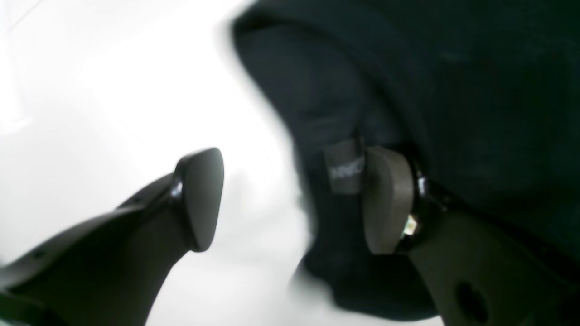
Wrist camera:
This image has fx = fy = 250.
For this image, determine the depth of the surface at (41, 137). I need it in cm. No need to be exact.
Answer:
29 cm
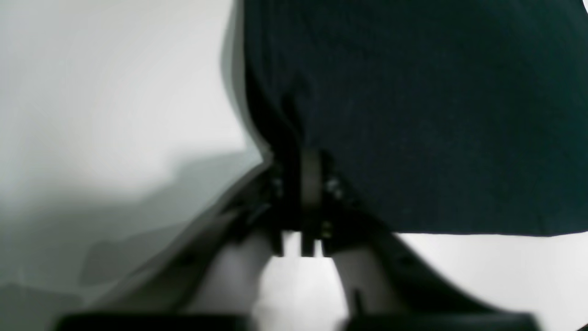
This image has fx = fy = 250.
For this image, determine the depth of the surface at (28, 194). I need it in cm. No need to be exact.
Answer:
9 cm
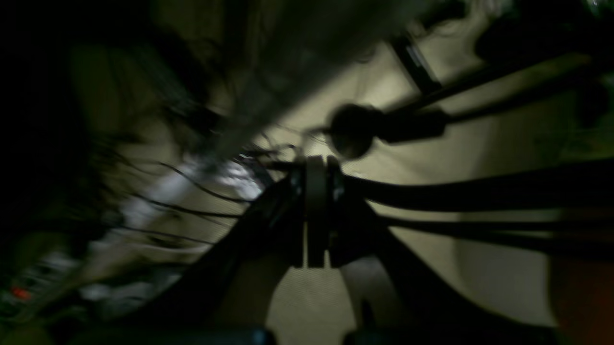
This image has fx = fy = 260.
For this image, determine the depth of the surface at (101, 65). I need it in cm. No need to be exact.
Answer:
39 cm
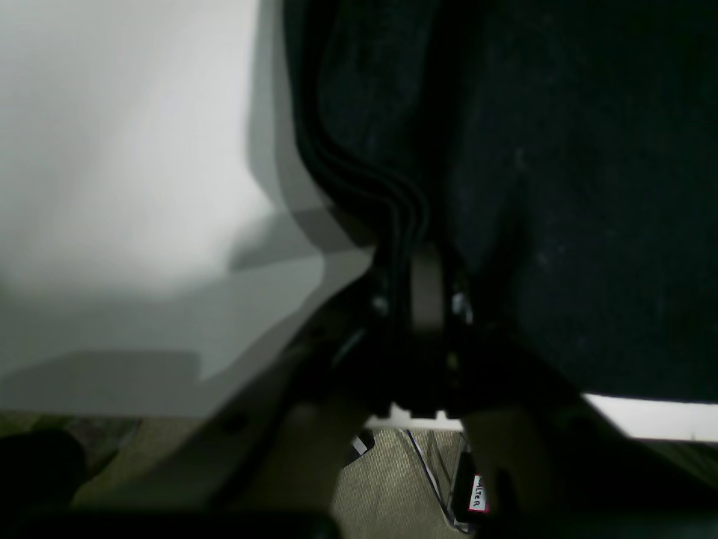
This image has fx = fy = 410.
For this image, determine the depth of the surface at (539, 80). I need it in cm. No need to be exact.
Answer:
13 cm
